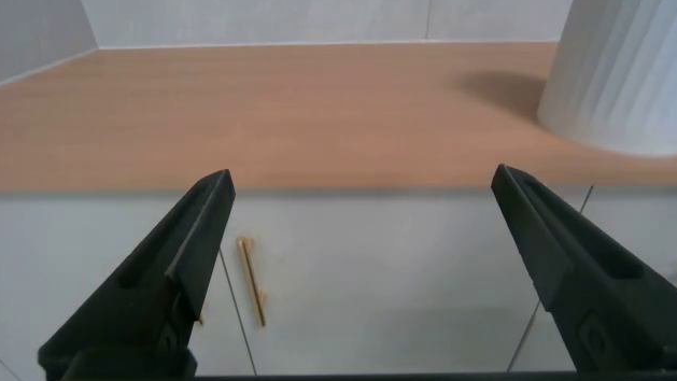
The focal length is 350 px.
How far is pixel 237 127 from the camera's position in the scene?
427 mm

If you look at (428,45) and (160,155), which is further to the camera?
(428,45)

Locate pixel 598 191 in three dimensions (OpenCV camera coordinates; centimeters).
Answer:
(26.0, 0.1, 34.7)

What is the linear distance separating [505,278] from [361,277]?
0.178 m

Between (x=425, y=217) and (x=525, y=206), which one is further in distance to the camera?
(x=425, y=217)

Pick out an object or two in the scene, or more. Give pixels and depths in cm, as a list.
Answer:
- holder (626, 67): 31.2 cm

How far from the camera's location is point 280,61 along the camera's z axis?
0.692 metres

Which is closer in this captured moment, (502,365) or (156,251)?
(156,251)

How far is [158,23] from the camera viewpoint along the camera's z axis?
2.639ft

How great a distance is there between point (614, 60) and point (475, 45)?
525 mm

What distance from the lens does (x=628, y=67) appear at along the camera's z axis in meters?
0.311

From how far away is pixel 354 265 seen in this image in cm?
41.4

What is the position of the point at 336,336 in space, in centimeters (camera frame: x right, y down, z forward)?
(-0.3, 21.4, 51.2)

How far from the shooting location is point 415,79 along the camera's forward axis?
22.75 inches

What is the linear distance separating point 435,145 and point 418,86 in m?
0.204

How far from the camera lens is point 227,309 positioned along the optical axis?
47.0cm

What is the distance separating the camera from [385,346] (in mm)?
529
